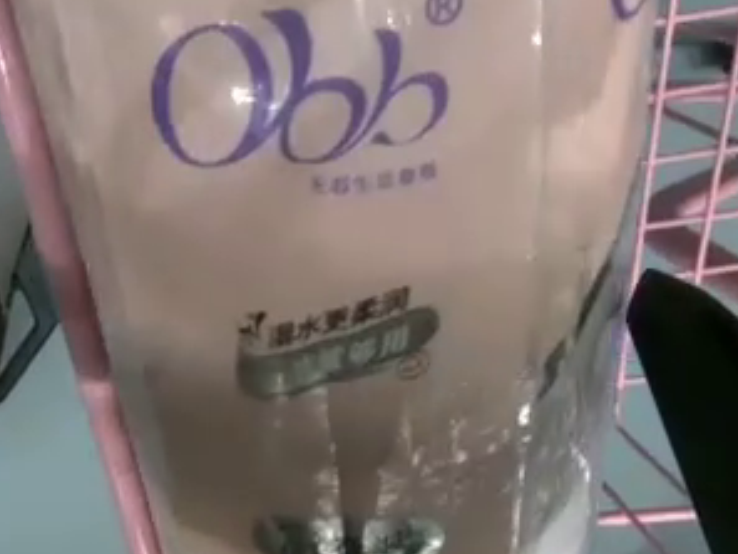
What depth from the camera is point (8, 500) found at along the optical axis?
98.9 centimetres

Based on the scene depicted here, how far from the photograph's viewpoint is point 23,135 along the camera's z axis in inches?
4.66

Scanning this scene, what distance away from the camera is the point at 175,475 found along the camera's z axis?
0.123 metres

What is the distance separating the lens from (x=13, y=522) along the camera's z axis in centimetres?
101.0

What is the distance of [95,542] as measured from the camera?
105.8cm

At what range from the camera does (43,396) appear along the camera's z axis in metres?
0.903

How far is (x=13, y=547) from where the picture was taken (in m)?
1.039

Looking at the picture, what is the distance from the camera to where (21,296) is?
2.383 ft
